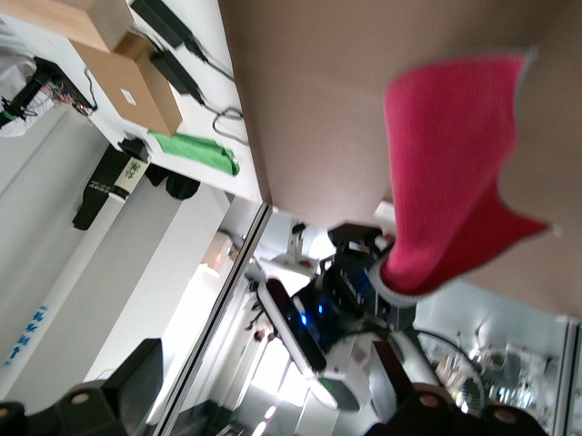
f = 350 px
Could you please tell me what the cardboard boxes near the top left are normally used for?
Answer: Storing or shipping items
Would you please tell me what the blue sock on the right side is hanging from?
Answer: The sock-like item on the right is actually red, and it appears to be held by the dark robotic gripper.
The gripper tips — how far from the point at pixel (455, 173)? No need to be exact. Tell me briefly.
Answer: Looks like 28 cm.
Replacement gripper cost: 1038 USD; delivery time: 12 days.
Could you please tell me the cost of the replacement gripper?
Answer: 1038 USD
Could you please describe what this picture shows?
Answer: A tilted view of a robotics workspace shows a robot gripper with blue lights by a red sock-like item, a brown surface, and a white table holding cardboard boxes, black power adapters and a green cloth item.
